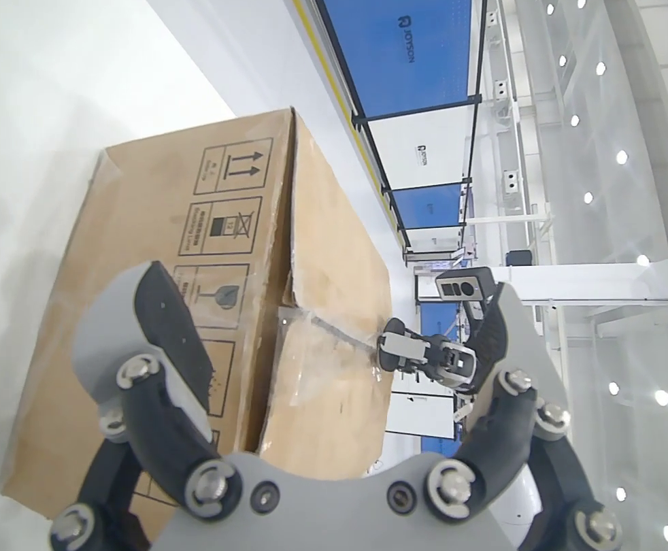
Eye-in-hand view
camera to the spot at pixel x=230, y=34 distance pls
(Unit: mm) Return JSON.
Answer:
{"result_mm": 1248}
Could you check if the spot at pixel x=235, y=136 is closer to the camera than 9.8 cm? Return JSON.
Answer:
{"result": false}
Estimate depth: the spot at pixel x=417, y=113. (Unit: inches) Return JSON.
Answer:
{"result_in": 103.2}
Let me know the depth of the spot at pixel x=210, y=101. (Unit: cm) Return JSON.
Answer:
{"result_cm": 34.3}
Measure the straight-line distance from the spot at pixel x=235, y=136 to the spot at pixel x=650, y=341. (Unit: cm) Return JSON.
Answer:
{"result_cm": 646.9}
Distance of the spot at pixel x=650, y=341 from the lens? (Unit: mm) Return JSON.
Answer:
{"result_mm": 4514}
